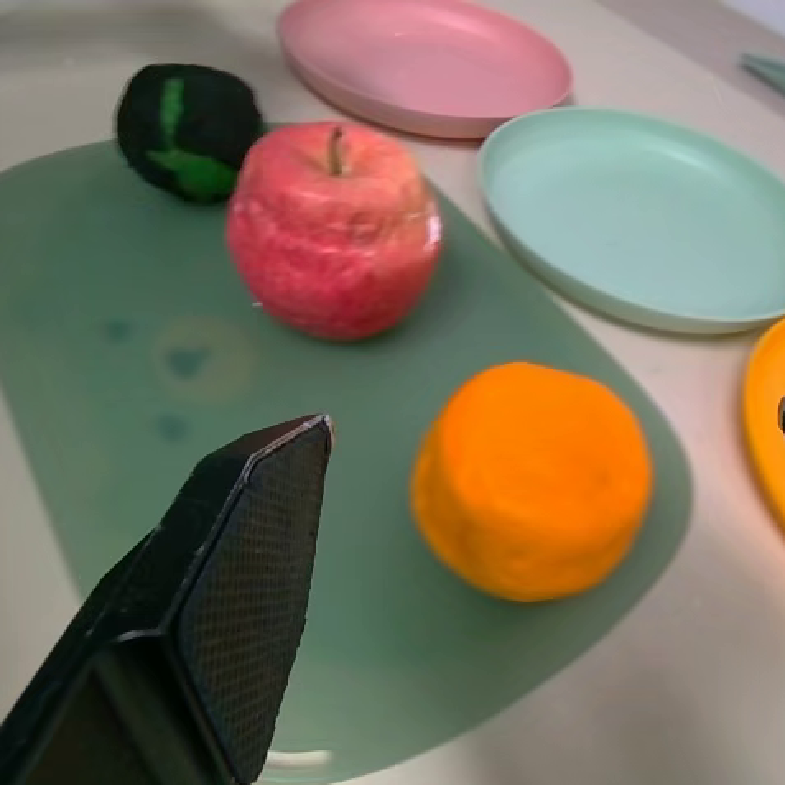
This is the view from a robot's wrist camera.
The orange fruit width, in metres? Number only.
0.068
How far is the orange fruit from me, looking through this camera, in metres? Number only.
0.176
